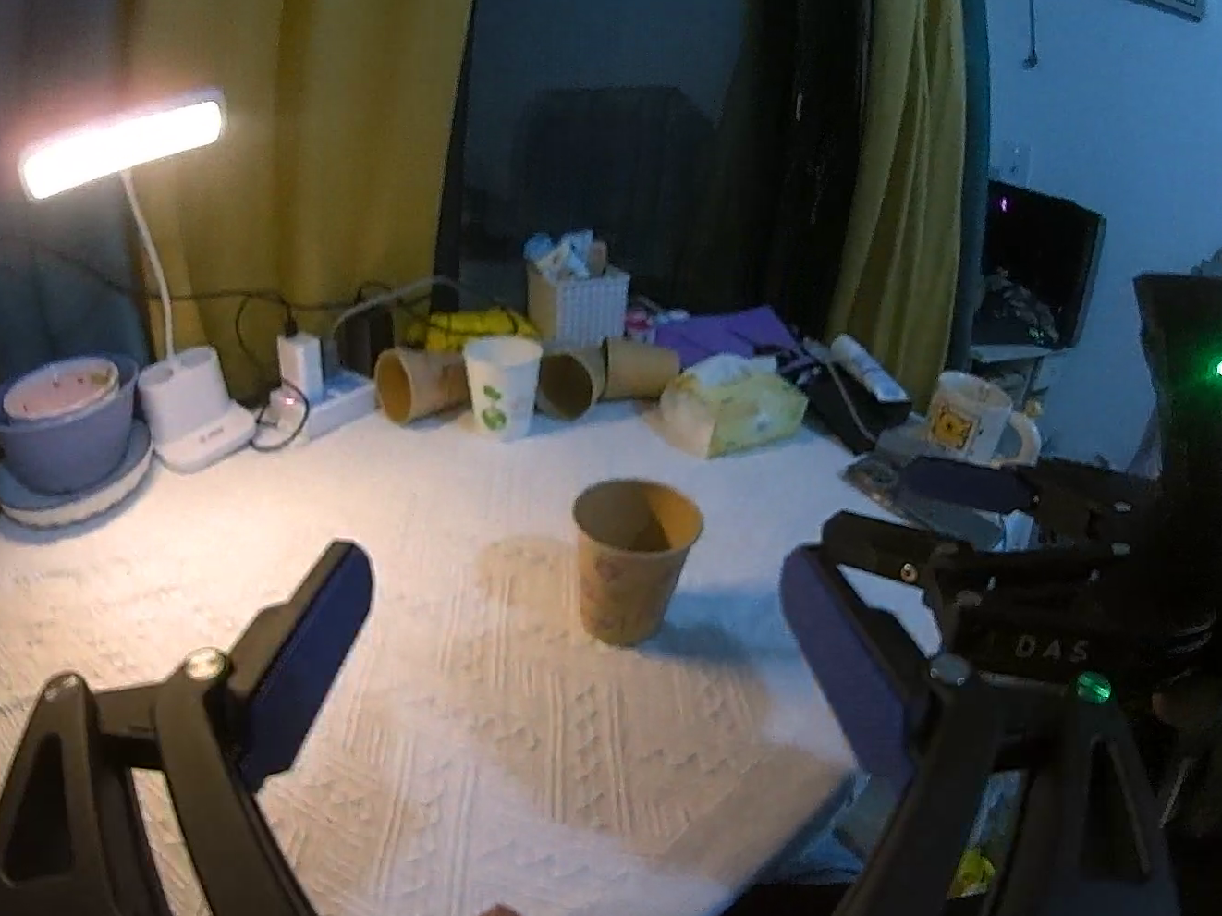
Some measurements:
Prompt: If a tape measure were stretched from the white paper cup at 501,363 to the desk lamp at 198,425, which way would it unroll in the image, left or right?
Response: Left.

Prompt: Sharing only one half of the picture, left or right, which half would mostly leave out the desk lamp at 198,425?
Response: Right.

